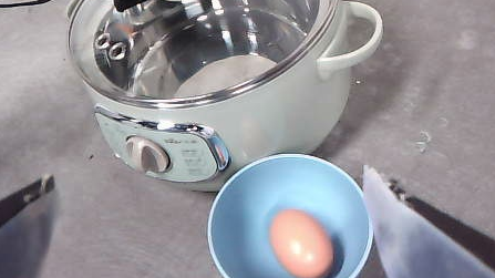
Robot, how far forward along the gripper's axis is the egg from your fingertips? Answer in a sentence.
Only counting the approach direction, the egg is forward of the fingertip plane by 0.19 metres.
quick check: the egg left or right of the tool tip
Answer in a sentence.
Compared with the jaws, the egg is off to the right.
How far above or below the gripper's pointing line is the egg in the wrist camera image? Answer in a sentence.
In the tool frame, the up-or-down offset from the tool line to the egg is 0.16 metres down.
